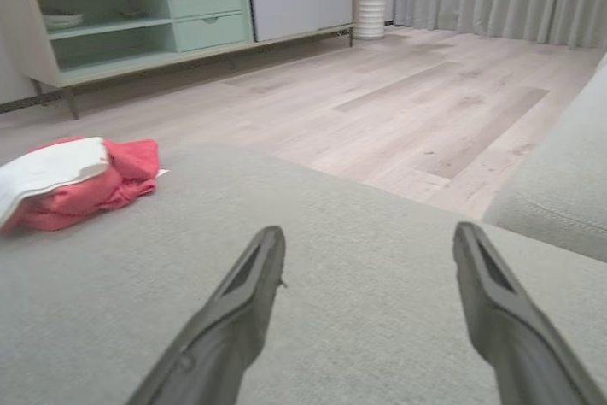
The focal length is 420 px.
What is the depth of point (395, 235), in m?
0.386
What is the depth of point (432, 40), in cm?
332.7
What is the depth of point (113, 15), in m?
1.902
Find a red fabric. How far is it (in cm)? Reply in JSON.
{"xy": [50, 211], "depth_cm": 38.5}
